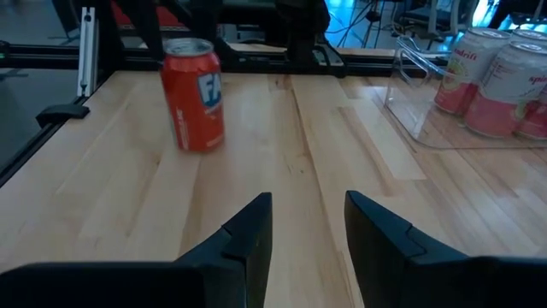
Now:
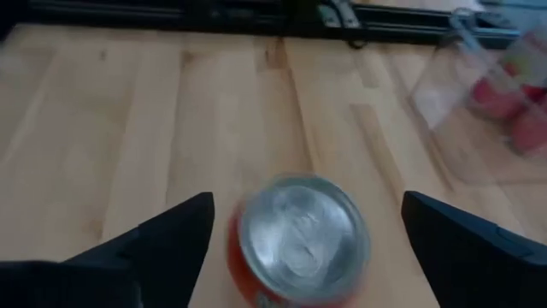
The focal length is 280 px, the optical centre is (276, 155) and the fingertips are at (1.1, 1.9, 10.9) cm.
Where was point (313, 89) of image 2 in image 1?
[310, 101]
